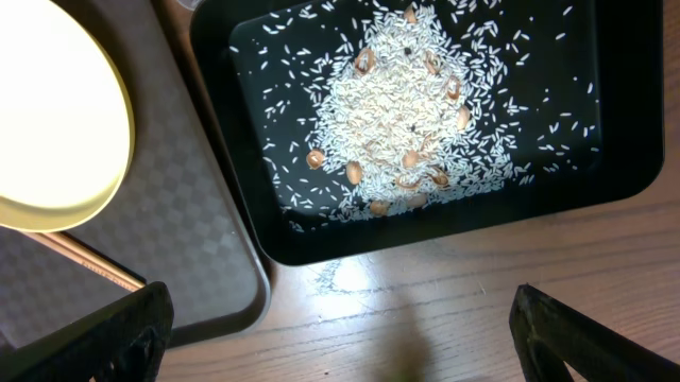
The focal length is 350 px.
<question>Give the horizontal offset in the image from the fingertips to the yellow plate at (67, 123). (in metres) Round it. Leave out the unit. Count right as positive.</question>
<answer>-0.22</answer>
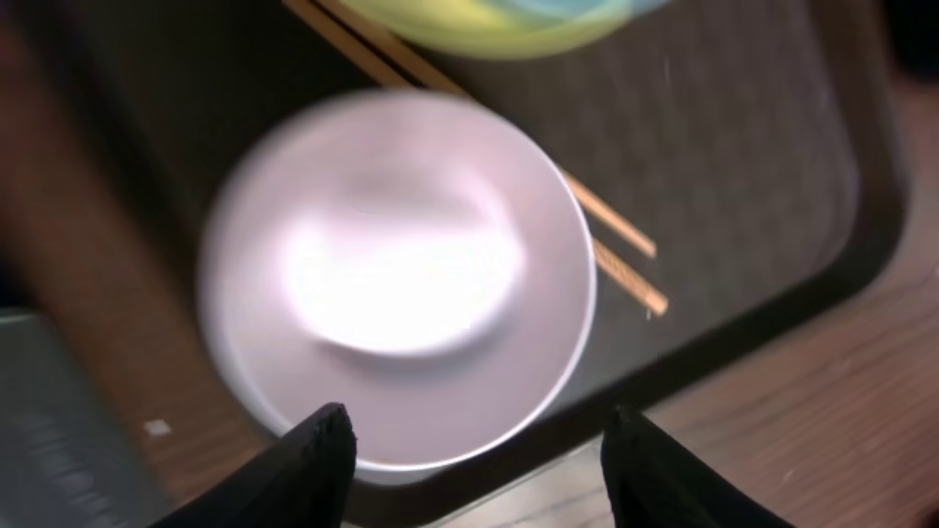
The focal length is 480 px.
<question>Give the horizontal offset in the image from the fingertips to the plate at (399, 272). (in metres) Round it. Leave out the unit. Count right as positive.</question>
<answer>-0.03</answer>
